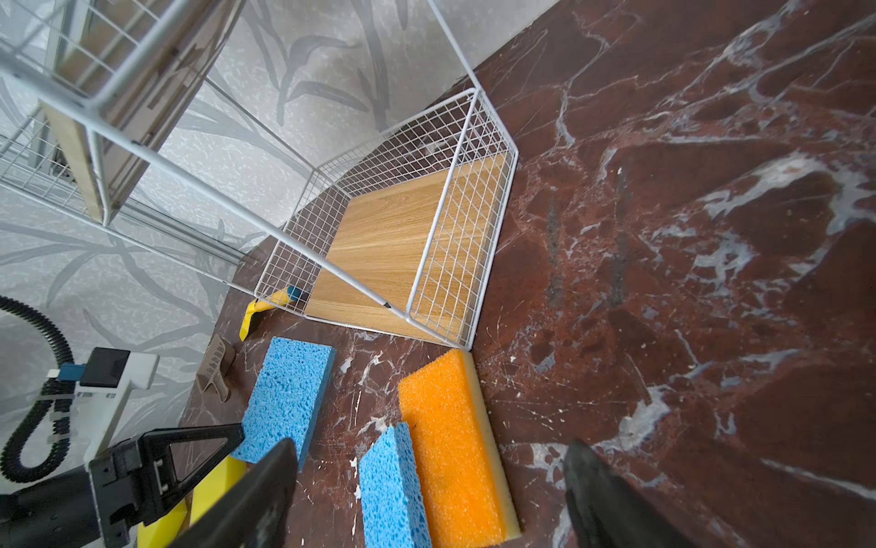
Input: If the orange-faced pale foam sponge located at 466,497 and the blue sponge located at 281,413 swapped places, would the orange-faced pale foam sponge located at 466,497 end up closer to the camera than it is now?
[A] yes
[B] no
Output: [B] no
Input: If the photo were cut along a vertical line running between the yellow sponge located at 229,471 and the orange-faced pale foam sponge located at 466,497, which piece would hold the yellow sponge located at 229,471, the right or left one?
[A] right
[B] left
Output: [B] left
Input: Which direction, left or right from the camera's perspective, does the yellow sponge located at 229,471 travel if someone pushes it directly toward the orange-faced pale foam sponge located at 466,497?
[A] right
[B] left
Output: [A] right
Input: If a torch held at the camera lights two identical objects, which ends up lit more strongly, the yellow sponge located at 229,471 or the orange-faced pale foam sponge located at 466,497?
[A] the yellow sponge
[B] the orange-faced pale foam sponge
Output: [B] the orange-faced pale foam sponge
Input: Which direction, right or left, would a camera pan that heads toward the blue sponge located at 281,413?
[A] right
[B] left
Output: [B] left
